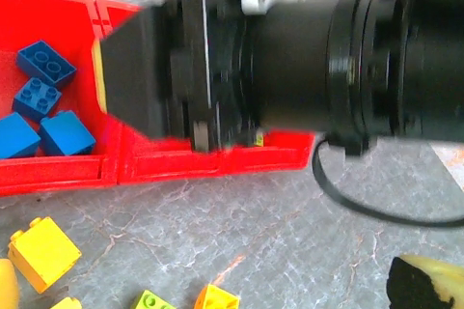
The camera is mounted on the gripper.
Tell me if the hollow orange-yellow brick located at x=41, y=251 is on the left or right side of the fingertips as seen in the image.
left

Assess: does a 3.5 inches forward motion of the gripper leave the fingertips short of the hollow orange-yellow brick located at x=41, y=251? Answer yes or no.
yes

